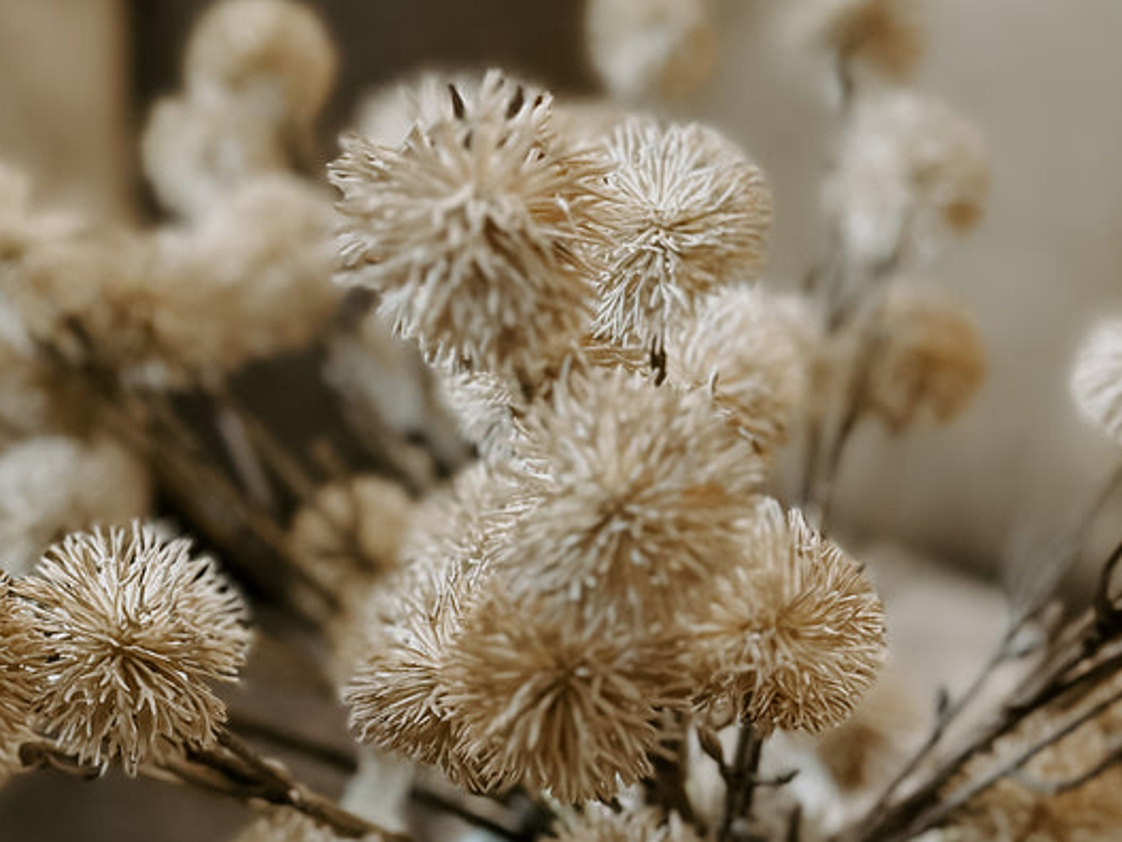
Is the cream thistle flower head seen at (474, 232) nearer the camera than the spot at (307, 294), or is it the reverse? the cream thistle flower head seen at (474, 232)
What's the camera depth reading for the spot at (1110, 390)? 0.641 metres
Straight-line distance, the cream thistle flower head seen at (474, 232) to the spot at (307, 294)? 0.228 metres
